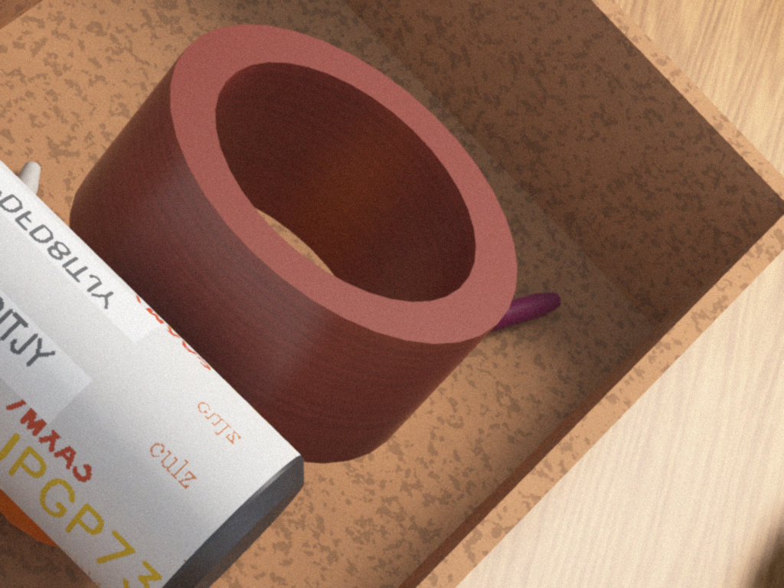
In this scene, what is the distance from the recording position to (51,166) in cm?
81.1

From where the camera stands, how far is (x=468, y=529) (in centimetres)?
74.6

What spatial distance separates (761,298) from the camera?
91.7cm

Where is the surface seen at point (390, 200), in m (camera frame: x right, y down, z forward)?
(0.000, -0.024, 0.768)

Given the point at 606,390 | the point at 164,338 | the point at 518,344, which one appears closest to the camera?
the point at 164,338

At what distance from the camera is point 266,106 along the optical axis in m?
0.756

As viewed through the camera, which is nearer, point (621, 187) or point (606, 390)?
point (606, 390)

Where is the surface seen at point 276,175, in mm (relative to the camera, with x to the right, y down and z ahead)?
(-30, -31, 775)

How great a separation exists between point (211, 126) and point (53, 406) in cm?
8.9

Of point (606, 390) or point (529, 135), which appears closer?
point (606, 390)

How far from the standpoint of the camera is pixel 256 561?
2.558ft

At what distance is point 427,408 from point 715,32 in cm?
20.2

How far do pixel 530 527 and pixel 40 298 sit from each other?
0.217 metres

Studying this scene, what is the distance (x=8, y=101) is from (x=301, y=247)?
91 mm

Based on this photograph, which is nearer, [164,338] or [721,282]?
[164,338]

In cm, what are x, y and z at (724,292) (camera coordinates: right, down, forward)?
(9.0, -0.1, 80.4)

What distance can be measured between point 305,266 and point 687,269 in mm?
203

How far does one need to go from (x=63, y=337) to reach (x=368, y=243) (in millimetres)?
136

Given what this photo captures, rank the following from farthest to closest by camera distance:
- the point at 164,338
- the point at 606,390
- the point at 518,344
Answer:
the point at 518,344 > the point at 606,390 > the point at 164,338

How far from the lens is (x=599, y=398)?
77.9 centimetres

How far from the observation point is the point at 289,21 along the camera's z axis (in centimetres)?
87.7

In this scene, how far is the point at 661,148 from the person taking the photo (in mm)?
848

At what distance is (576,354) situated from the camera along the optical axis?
866mm
